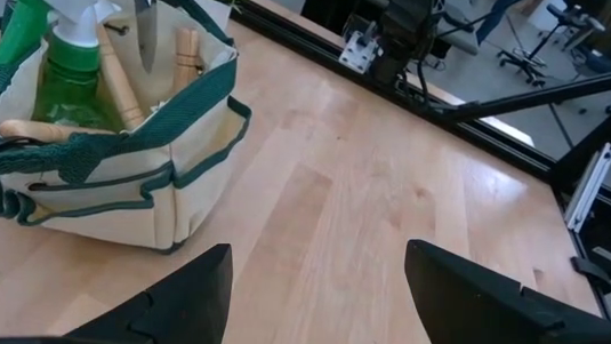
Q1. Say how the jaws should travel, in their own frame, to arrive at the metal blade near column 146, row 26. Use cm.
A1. left 11.4, up 7.7, forward 20.8

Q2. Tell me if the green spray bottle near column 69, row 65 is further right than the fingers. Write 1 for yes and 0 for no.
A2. 0

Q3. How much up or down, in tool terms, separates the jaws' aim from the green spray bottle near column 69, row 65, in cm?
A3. up 5.0

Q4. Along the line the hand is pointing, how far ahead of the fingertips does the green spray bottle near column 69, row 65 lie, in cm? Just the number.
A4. 16.1

